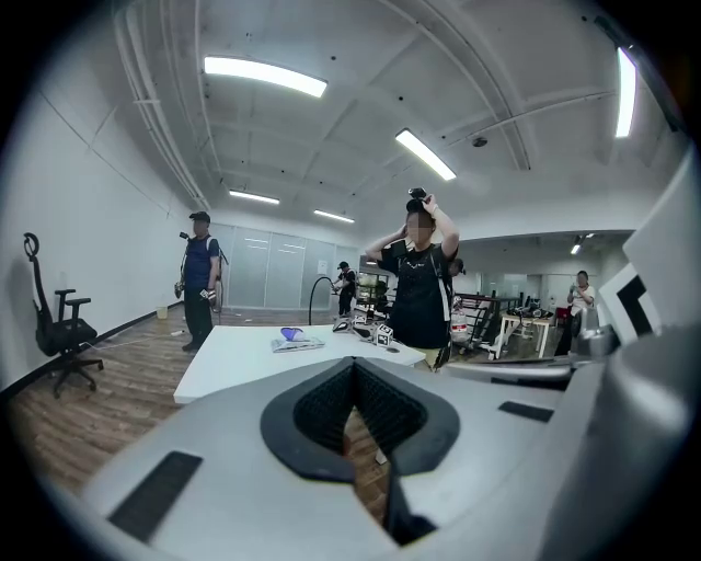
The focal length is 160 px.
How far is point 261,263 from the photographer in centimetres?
442.9

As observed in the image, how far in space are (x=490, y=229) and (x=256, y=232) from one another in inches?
222.42

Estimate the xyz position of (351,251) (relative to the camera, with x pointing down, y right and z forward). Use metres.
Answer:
(-1.042, 0.006, 5.982)

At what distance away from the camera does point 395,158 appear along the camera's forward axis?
2965 millimetres

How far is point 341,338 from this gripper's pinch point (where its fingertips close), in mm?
774

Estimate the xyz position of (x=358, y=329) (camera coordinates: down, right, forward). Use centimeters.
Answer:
(24.7, 3.9, 80.5)

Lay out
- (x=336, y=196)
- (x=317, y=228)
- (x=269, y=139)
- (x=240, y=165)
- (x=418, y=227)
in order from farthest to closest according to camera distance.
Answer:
(x=317, y=228) → (x=336, y=196) → (x=240, y=165) → (x=269, y=139) → (x=418, y=227)

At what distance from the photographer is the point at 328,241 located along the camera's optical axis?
5495 millimetres

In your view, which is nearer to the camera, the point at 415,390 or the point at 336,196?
the point at 415,390

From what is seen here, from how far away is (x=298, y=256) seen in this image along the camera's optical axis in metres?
4.996

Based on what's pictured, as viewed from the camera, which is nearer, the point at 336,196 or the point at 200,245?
the point at 200,245

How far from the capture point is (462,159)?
236.5 centimetres

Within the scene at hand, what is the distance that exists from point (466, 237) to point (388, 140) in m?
2.402

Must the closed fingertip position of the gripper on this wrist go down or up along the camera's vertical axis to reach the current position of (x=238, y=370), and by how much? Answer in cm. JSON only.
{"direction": "down", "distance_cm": 22.1}

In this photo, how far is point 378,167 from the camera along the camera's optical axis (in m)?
3.369

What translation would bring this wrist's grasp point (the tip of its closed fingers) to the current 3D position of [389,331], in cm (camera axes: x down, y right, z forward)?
(19.3, 17.5, 64.8)

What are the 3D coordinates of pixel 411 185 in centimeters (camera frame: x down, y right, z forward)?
(-235.8, 150.8, 367.6)

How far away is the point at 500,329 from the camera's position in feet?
8.298

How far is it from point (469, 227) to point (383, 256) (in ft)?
9.411

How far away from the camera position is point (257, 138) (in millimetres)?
2459

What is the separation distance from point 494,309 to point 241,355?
3715 millimetres

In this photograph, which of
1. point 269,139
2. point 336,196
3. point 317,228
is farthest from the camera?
point 317,228

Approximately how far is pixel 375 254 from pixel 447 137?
2834 millimetres

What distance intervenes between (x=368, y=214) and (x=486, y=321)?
477.6 centimetres

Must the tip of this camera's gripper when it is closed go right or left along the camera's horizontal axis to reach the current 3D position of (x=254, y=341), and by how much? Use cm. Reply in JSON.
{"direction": "left", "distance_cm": 43.0}

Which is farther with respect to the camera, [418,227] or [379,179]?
[379,179]

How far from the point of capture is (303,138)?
2.600 metres
